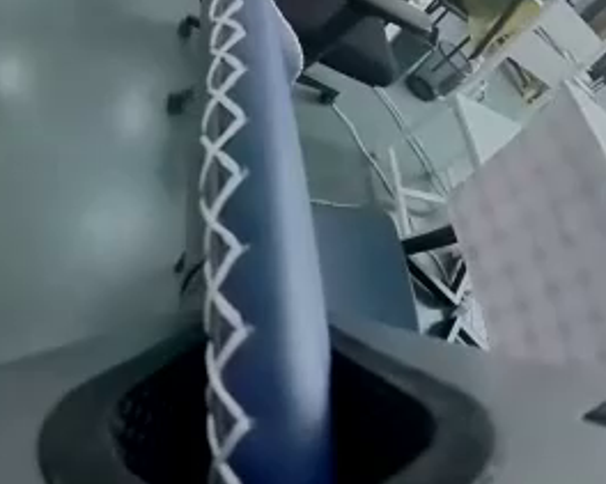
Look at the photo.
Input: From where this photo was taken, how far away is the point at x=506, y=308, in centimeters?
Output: 72.6 centimeters
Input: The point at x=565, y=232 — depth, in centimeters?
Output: 61.4 centimeters
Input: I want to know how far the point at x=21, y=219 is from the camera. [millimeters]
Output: 706 millimeters
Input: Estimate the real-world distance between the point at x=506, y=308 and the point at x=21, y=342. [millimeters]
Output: 1053 millimeters
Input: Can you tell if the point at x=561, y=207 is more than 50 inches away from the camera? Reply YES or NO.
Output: NO
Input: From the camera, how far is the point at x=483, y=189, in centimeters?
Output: 77.6 centimeters
